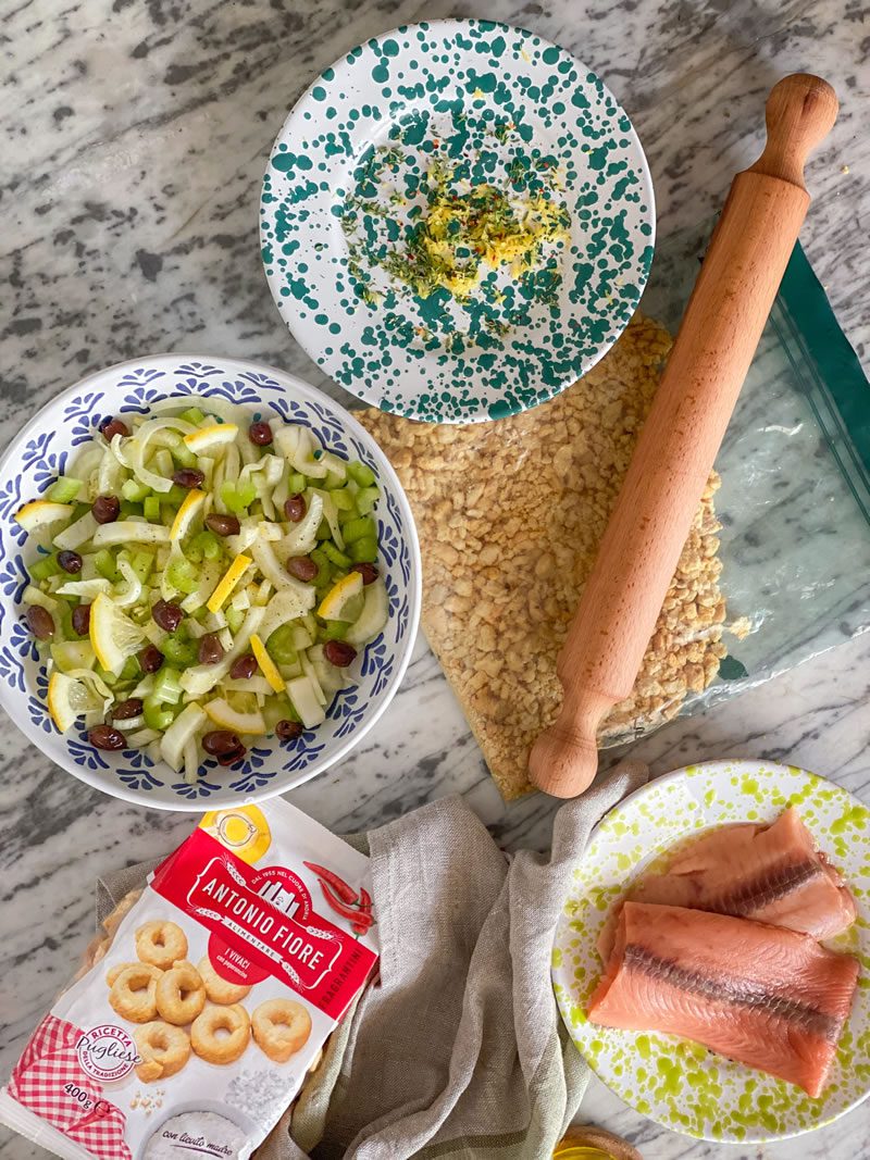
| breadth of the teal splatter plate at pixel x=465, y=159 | 21.8 centimeters |
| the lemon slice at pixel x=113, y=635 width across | 2.6 centimeters |
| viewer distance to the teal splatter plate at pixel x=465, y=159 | 86.5 centimeters |
